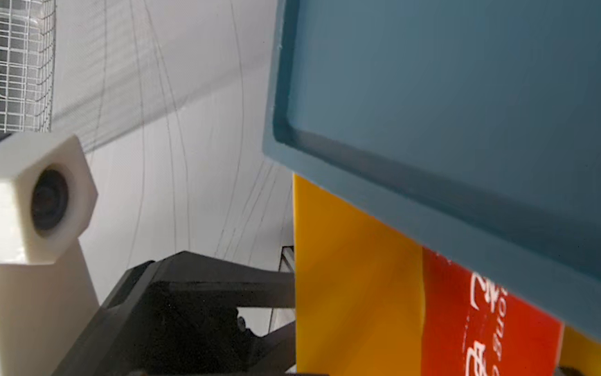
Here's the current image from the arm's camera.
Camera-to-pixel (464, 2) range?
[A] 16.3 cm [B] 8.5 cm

[B]

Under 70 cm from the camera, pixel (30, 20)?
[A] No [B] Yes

[B]

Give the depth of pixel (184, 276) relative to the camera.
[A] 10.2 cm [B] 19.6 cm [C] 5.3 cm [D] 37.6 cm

[B]

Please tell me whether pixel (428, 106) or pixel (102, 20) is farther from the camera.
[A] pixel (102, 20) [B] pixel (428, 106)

[A]

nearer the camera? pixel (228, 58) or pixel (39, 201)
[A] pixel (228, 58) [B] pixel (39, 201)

[B]

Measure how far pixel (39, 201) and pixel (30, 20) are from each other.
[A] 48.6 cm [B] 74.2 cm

[A]

